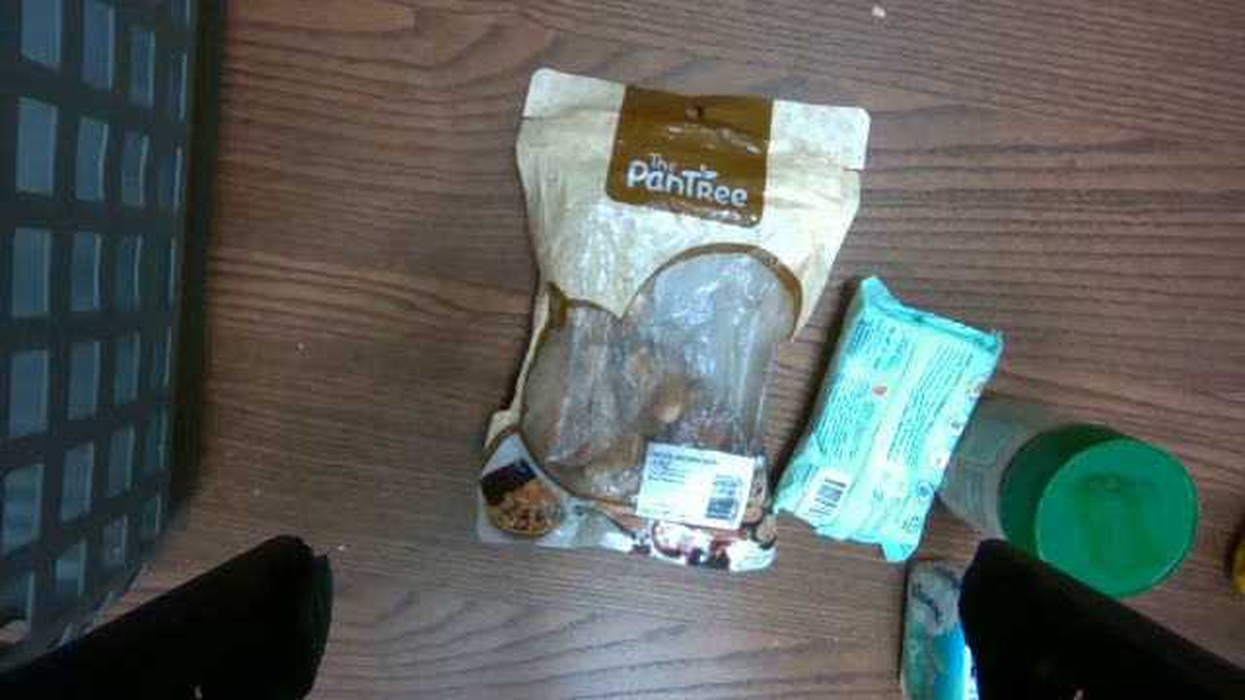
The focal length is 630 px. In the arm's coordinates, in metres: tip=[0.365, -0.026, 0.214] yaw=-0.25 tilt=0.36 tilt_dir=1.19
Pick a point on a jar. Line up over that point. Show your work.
Jar: at (1061, 487)
Spot straight below the gripper: (603, 383)
Gap right in the image ≈ 0.177 m
Gap up in the image ≈ -0.031 m
Image right, in the arm's axes = (cos(yaw), sin(yaw)) = (cos(-0.25), sin(-0.25)) = (0.969, -0.247)
Image up, in the arm's axes = (-sin(yaw), cos(yaw)) = (0.247, 0.969)
Move = gap right × image right + gap up × image up = 0.177 × (0.969, -0.247) + (-0.031) × (0.247, 0.969) = (0.164, -0.074) m
Target = tip + move = (0.365, -0.026) + (0.164, -0.074) = (0.529, -0.100) m
Distance to move = √(0.164² + (-0.074)²) = 0.180 m
Lined up before moving (within 0.02 m)? 0.180 ≥ 0.02, so no
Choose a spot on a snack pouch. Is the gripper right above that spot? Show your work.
Snack pouch: at (693, 191)
Spot straight below the gripper: (603, 383)
Gap right in the image ≈ 0.039 m
Gap up in the image ≈ 0.086 m
Image right, in the arm's axes = (cos(yaw), sin(yaw)) = (cos(-0.25), sin(-0.25)) = (0.969, -0.247)
Image up, in the arm's axes = (-sin(yaw), cos(yaw)) = (0.247, 0.969)
Move = gap right × image right + gap up × image up = 0.039 × (0.969, -0.247) + 0.086 × (0.247, 0.969) = (0.059, 0.074) m
Target = tip + move = (0.365, -0.026) + (0.059, 0.074) = (0.424, 0.048) m
Distance to move = √(0.059² + 0.074²) = 0.095 m
Lined up (within 0.02 m)? 0.095 ≥ 0.02, so no
